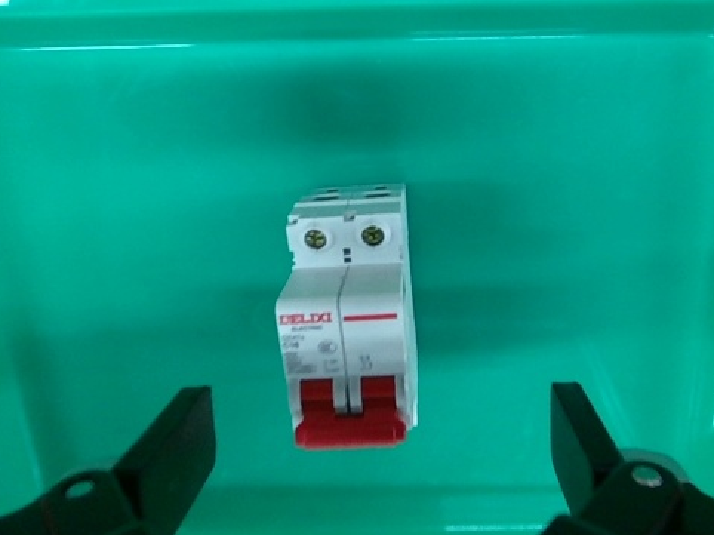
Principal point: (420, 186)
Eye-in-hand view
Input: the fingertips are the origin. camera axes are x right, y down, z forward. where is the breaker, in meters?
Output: (-0.010, -0.026, 0.001)
